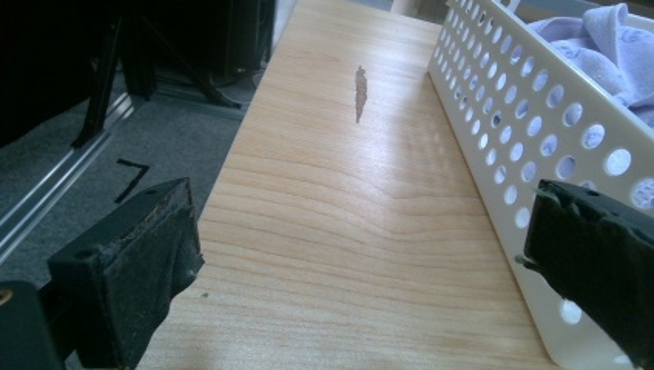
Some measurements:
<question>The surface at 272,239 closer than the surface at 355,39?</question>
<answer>yes</answer>
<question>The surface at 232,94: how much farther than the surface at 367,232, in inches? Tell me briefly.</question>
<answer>The surface at 232,94 is farther by 46.0 inches.</answer>
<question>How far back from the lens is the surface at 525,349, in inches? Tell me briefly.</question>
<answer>Depth: 5.1 inches.</answer>
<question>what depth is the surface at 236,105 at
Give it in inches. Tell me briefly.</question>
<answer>The depth is 50.7 inches.</answer>
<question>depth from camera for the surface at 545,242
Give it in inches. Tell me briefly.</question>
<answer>Somewhere near 3.3 inches.</answer>
